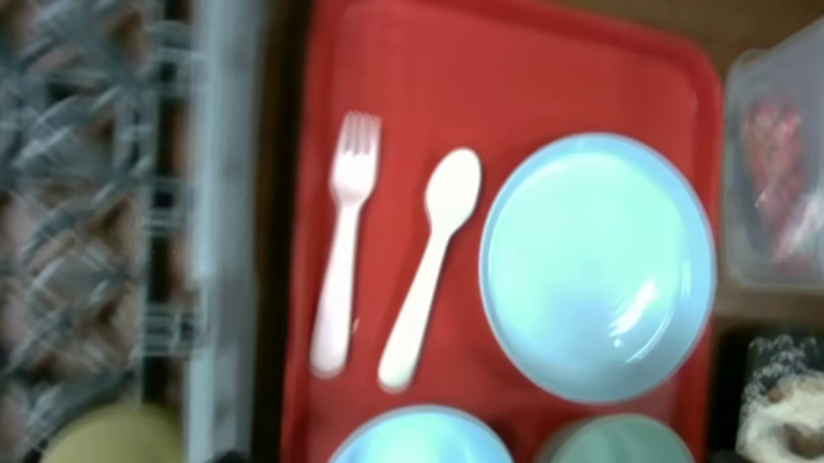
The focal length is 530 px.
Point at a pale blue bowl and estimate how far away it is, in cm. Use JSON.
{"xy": [595, 249], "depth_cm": 37.8}
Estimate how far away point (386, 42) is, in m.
0.332
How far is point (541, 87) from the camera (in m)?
0.365
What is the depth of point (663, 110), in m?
0.397
